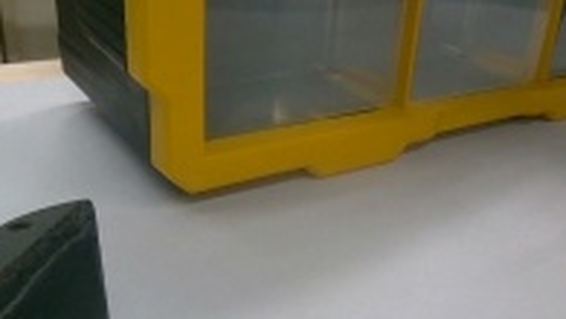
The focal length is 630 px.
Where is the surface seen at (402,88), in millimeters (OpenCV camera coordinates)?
(64, -37, 332)

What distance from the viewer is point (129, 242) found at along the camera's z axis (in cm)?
25.4

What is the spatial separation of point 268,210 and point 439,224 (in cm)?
7.7

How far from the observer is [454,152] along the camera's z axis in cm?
35.3

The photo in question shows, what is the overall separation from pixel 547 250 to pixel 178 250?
0.507ft

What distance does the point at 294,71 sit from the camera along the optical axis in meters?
0.298

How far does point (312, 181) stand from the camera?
1.011 ft

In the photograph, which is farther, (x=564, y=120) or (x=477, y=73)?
(x=564, y=120)

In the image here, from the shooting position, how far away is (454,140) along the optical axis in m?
0.368

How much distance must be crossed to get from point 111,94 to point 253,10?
0.269ft

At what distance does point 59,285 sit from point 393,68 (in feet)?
0.888

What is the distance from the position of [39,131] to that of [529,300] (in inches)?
10.11

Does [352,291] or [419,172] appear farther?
[419,172]

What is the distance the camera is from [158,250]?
0.816ft

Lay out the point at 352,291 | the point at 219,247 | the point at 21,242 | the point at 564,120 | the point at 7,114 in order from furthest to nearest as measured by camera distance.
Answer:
the point at 564,120, the point at 7,114, the point at 219,247, the point at 352,291, the point at 21,242

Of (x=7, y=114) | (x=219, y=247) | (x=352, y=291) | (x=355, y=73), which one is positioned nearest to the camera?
(x=352, y=291)

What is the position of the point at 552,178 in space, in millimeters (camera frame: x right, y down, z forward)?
(146, 10, 328)

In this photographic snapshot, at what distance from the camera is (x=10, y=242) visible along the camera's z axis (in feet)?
0.260

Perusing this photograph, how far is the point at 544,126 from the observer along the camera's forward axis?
1.302 ft

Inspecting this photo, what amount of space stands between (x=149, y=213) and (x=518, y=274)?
15.5cm

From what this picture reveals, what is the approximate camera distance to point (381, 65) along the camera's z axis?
323 millimetres

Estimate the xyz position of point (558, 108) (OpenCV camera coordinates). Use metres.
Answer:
(0.183, -0.034, 0.404)

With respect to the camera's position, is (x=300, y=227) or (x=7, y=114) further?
(x=7, y=114)
